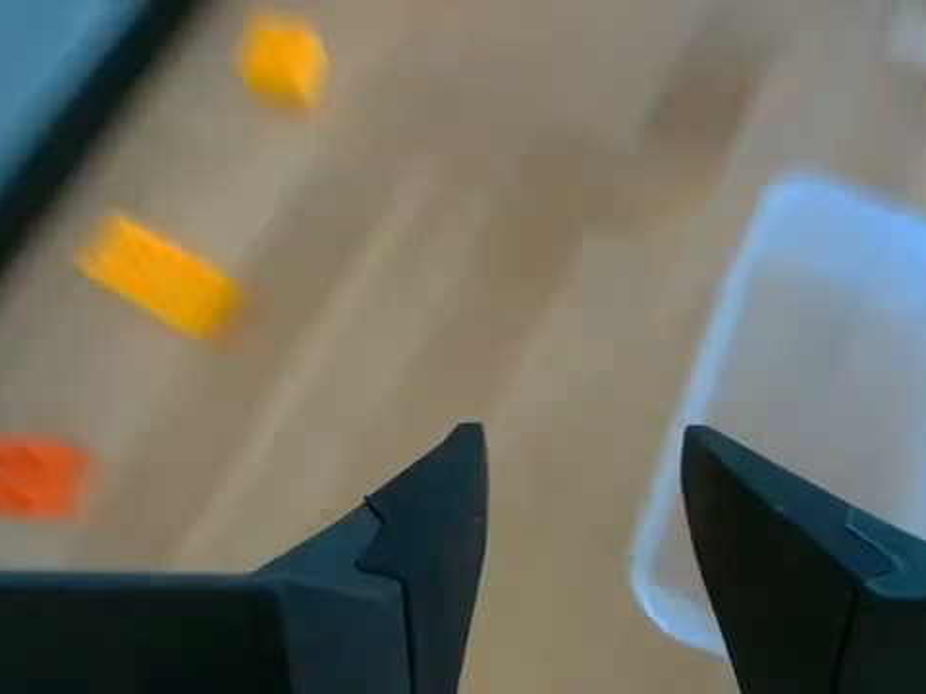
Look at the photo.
After mirroring the image top-to-bottom, which would appear higher, the small orange block near [26, 484] or the eight-stud orange block near [132, 261]? The small orange block.
If the image is read out row by row starting from the top, is the small orange block near [26, 484] reached after the eight-stud orange block near [132, 261]? Yes.
